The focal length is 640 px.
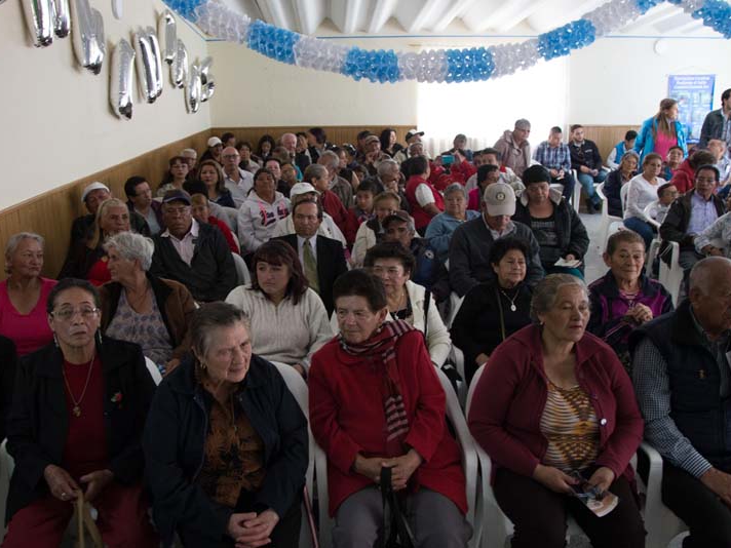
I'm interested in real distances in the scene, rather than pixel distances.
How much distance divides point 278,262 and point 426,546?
125cm

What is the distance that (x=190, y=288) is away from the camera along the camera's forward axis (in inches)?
137

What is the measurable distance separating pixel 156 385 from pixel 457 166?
5316 millimetres

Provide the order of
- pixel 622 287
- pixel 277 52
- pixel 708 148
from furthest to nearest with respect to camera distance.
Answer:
pixel 708 148 > pixel 277 52 > pixel 622 287

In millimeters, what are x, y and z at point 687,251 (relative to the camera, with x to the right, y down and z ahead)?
(2212, -152, 4335)

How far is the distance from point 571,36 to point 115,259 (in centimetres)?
438

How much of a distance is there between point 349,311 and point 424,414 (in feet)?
1.32

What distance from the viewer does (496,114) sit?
1200cm

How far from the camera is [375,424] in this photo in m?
2.03

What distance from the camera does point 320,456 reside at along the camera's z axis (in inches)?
79.6

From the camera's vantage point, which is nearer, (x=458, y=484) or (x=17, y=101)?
(x=458, y=484)

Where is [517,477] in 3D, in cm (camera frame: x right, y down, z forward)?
(46, 62, 192)

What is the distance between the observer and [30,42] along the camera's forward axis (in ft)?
11.9

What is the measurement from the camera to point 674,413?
2039 mm

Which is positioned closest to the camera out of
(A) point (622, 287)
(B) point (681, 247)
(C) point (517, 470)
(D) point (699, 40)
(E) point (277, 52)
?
(C) point (517, 470)

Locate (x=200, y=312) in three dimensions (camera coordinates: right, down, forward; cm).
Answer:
(-47, 11, 185)

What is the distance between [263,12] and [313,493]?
827cm

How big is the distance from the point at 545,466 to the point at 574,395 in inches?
9.2

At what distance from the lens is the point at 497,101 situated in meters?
11.9

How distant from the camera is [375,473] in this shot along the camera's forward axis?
192 cm

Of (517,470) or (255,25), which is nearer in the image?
(517,470)

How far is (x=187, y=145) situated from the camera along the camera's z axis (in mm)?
8517

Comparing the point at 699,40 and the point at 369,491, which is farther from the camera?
the point at 699,40
